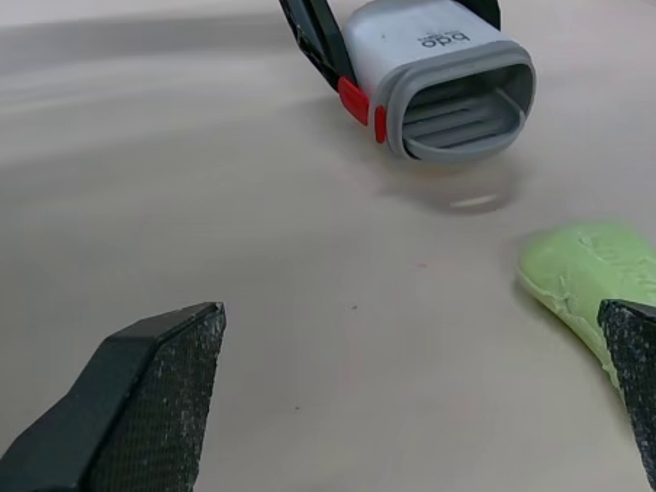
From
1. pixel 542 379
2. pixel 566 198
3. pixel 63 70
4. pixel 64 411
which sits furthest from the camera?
pixel 63 70

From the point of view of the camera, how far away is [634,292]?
16.3 cm

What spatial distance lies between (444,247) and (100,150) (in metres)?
0.17

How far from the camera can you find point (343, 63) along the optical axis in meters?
0.25

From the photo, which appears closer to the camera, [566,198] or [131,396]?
[131,396]

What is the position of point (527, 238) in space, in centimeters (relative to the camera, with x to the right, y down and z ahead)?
(8.1, -0.3, 22.2)

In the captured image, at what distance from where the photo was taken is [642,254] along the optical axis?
175 mm

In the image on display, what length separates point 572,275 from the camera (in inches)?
6.84

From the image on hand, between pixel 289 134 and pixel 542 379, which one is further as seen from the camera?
pixel 289 134

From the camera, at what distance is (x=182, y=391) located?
81 mm

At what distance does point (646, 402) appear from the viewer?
0.08m

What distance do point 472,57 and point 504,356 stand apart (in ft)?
0.40

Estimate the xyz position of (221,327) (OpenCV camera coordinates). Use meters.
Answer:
(-0.020, 0.015, 0.104)

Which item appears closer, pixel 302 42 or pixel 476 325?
pixel 476 325

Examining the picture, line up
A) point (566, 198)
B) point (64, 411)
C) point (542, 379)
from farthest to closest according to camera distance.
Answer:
point (566, 198) > point (542, 379) > point (64, 411)

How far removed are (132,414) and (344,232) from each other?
0.17 metres

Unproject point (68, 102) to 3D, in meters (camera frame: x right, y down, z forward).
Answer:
(-0.139, -0.077, 0.312)

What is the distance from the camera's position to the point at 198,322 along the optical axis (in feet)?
0.30

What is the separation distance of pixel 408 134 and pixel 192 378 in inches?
6.68

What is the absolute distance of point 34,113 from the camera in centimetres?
30.3

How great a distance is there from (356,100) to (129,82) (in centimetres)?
15.2

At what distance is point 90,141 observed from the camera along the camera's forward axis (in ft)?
0.93

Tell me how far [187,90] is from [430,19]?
0.14 m
